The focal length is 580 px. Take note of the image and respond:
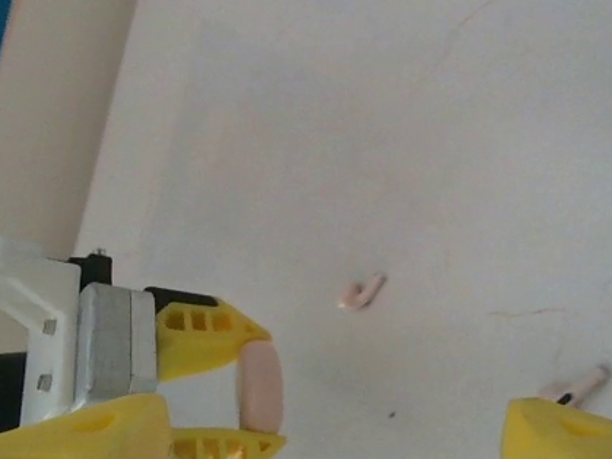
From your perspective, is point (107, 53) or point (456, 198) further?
point (107, 53)

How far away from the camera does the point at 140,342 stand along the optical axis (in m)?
0.20

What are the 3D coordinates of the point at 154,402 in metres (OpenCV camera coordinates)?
(-0.023, 0.026, 0.088)

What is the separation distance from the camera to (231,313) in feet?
0.96

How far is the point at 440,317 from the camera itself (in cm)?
29.5

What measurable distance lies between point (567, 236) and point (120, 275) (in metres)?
0.50

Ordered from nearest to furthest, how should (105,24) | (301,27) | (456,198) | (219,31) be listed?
(456,198) → (301,27) → (219,31) → (105,24)

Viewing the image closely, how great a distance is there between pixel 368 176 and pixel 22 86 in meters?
0.59

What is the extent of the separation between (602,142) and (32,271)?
0.23 metres

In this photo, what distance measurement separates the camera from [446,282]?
0.29 m

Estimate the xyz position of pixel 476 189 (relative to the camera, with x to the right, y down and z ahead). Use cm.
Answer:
(8.8, -2.1, 29.0)

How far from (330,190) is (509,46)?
14.4 centimetres

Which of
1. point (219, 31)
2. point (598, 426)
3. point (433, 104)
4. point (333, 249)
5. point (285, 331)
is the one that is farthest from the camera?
point (219, 31)

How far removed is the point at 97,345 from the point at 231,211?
0.29 m

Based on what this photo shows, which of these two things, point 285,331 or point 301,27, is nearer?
point 285,331

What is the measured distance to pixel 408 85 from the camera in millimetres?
341

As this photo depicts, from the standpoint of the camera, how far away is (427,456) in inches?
11.32

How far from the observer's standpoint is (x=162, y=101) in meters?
0.63

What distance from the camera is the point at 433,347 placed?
0.29m

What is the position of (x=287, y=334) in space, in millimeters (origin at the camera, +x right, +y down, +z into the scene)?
(-12, 70, 391)

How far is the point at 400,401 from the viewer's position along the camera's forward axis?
306 mm

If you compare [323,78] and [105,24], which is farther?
[105,24]

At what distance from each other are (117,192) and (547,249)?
543 mm
